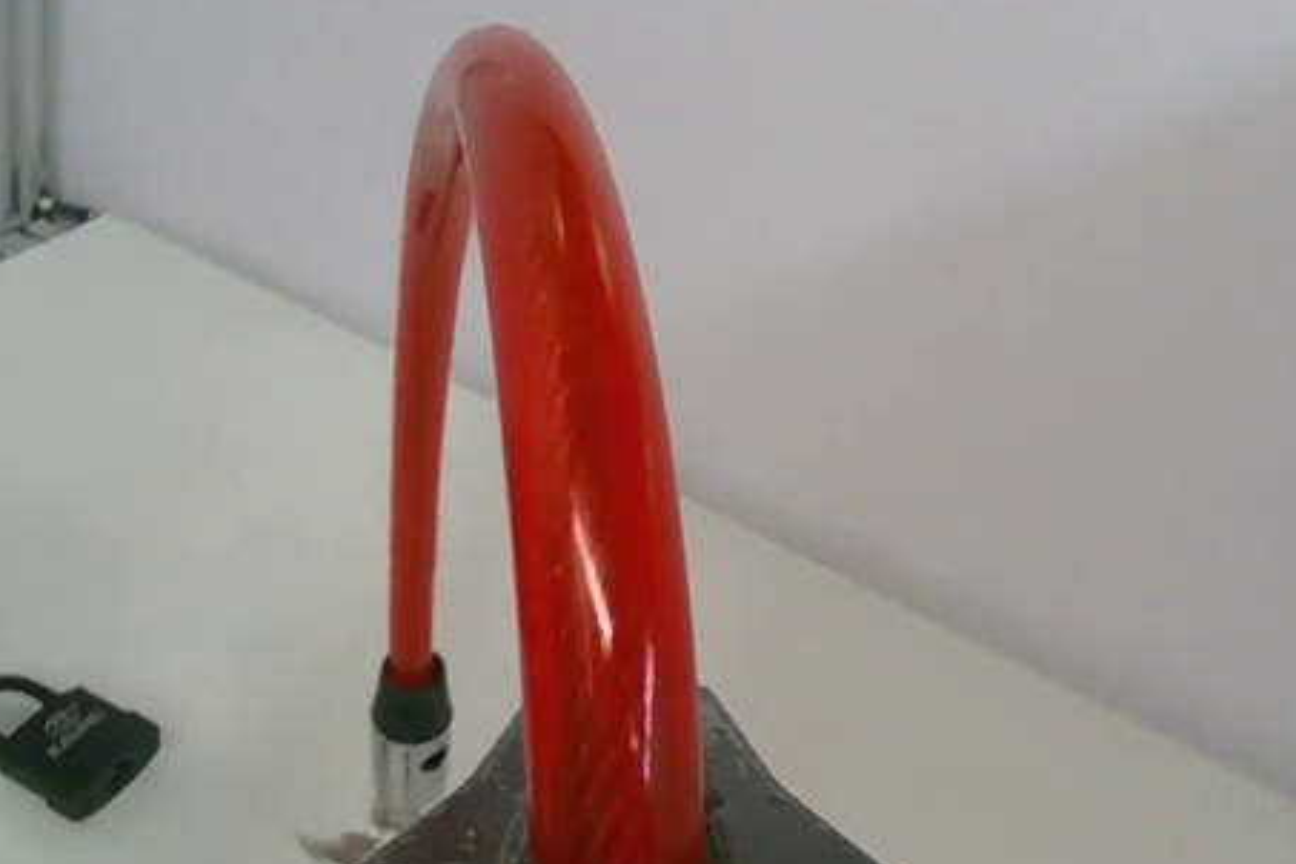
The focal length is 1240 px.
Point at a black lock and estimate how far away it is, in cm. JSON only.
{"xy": [72, 753], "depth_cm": 55.4}
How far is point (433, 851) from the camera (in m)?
0.093
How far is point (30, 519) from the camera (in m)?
0.683
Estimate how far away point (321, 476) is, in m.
0.784
